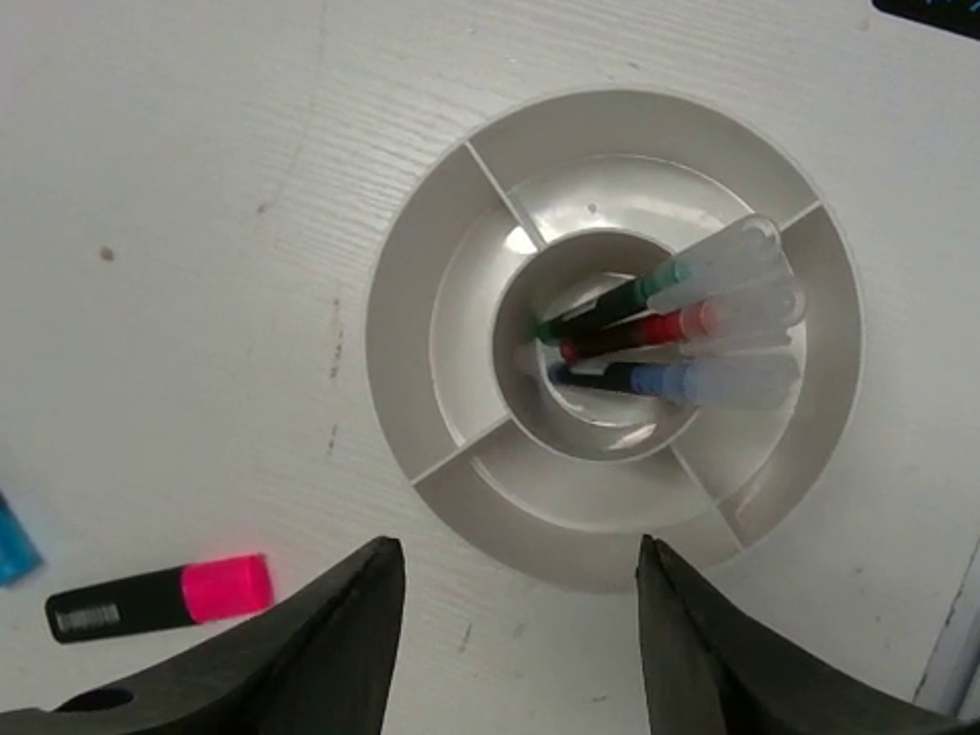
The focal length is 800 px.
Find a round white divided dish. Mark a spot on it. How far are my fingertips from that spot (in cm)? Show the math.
Where the fingertips would meet: at (518, 557), depth ≈ 14.9 cm
Round white divided dish: at (577, 191), depth ≈ 26.4 cm
Forward = object depth − fingertip depth = 26.4 − 14.9 = 11.5 cm
Right of the fingertips ≈ 1.5 cm
Down from the fingertips ≈ -10.8 cm
Distance = √(forward² + right² + down²) = √(11.5² + 1.5² + (-10.8)²) = 15.8 cm
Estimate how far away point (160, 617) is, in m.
0.351
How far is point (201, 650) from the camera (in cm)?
9.3
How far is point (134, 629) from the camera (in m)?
0.355
